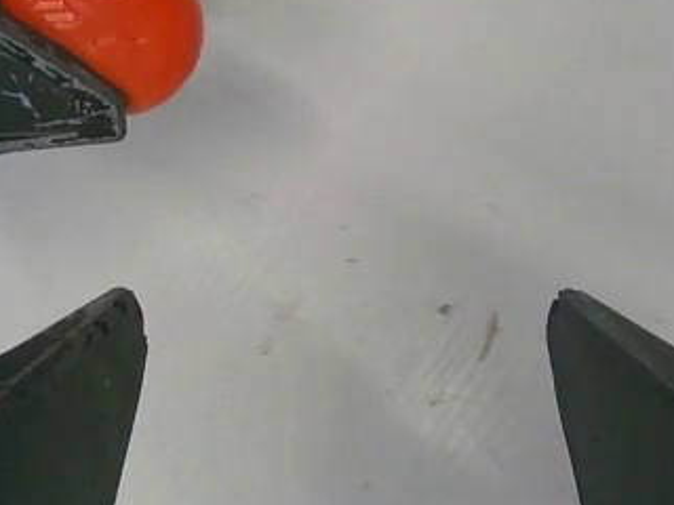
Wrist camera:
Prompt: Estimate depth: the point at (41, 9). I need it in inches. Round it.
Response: Around 7 in.

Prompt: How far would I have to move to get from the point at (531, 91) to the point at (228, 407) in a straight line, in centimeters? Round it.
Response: Around 15 cm.

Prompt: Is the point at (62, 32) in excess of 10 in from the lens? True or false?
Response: False.

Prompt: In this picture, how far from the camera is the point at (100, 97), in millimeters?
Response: Around 198 mm.

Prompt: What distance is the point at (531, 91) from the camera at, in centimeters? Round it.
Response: Around 27 cm.

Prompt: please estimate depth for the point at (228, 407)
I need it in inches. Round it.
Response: Around 11 in.

